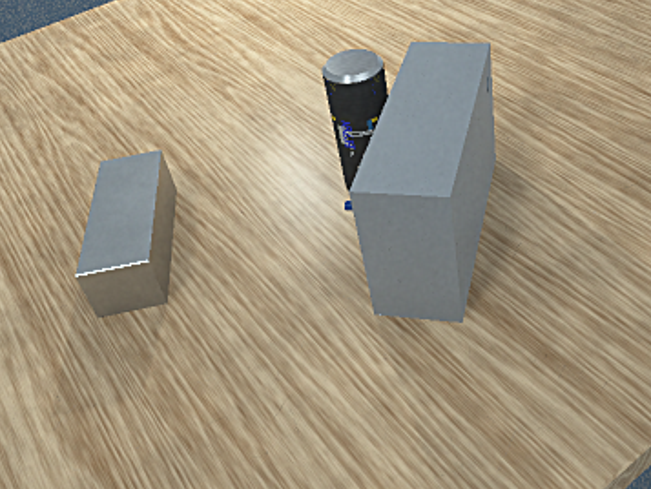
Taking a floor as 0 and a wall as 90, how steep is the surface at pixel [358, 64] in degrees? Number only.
1
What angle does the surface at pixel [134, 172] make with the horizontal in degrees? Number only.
0
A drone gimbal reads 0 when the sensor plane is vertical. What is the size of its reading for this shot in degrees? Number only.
42
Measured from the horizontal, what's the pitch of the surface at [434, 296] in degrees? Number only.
90
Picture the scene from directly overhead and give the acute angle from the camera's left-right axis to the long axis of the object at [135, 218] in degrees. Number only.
84
